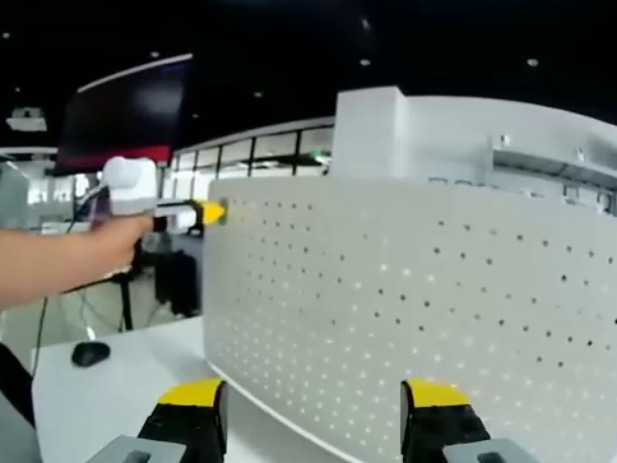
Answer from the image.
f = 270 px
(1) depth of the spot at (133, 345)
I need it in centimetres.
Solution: 48.8 cm
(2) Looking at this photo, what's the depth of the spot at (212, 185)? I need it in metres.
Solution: 0.460 m
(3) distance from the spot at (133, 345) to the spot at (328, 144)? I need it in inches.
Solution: 147.0 in
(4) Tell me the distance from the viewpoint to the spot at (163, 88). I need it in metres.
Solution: 0.613 m
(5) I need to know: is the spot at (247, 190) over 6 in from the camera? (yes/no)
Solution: Yes
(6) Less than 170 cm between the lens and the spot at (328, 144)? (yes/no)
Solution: No
